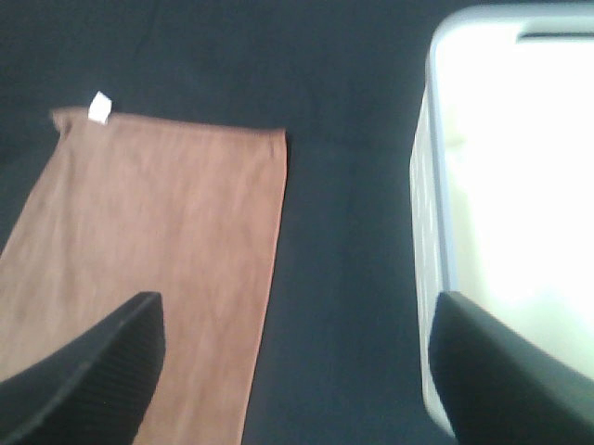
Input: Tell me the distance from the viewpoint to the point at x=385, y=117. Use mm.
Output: 584
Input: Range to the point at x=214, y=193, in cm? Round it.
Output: 56
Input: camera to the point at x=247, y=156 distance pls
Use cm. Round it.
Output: 58
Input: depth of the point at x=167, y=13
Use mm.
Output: 658
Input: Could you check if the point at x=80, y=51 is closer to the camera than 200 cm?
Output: yes
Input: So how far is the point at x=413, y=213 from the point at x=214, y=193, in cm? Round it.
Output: 24
